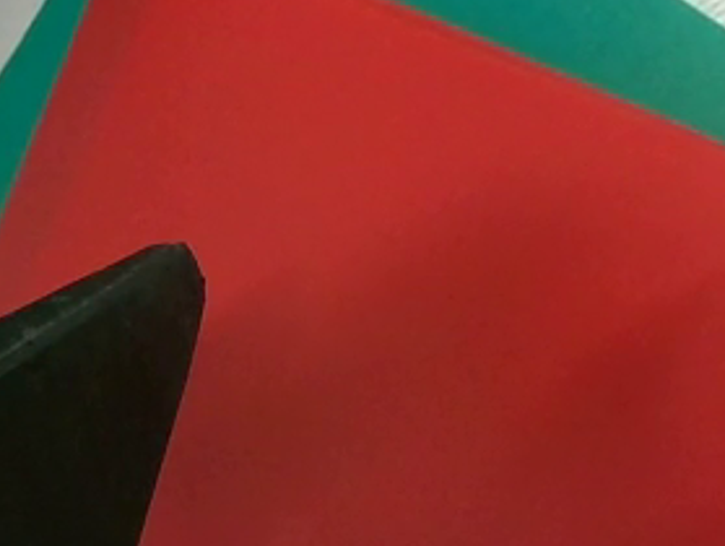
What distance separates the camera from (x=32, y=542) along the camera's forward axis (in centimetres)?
11.3

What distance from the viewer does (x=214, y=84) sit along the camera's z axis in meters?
0.250

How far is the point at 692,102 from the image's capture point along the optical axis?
0.219 metres

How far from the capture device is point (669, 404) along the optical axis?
210 millimetres

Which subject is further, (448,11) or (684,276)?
(448,11)

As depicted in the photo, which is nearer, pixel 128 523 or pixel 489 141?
pixel 128 523

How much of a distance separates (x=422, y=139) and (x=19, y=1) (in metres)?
0.113

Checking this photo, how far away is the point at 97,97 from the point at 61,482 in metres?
0.160

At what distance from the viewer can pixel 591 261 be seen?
0.709 ft

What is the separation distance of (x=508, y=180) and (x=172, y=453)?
0.105 meters

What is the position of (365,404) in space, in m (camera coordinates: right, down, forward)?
(0.001, 0.029, 0.240)

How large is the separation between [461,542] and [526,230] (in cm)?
7.1

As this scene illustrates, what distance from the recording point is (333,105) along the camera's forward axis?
24.0cm

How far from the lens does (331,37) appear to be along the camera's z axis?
0.239 metres

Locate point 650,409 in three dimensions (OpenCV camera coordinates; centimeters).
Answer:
(6.1, 2.9, 21.1)

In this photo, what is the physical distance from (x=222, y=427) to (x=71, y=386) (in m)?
0.137

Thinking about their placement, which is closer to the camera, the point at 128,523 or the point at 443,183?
the point at 128,523

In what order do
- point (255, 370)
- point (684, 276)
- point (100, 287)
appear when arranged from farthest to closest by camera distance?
point (255, 370)
point (684, 276)
point (100, 287)

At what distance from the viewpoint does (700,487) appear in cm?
20.7

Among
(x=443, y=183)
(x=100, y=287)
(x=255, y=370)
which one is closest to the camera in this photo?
(x=100, y=287)

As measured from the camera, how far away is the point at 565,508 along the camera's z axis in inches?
8.70

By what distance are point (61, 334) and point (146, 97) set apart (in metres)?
0.149

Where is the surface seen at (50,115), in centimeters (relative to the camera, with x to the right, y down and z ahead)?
(-7.7, -4.0, 26.6)
